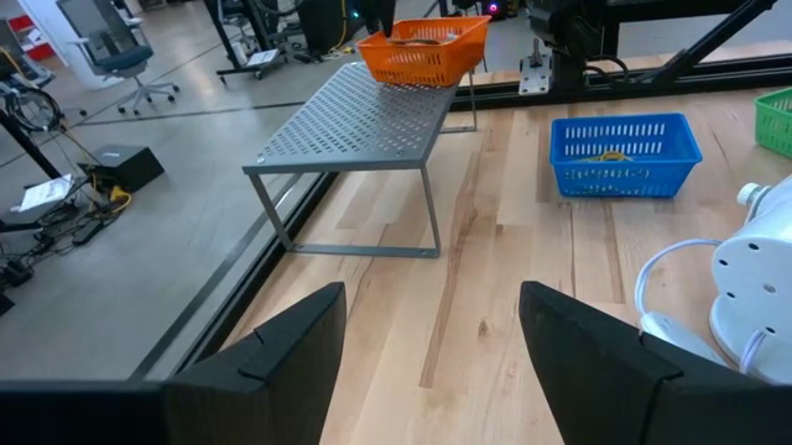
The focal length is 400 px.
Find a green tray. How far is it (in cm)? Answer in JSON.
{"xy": [769, 131], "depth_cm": 48.0}
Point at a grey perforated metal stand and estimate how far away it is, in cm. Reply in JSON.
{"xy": [364, 127], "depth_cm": 46.7}
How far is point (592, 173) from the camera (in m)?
0.463
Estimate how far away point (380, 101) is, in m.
0.516
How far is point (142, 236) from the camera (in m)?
2.330
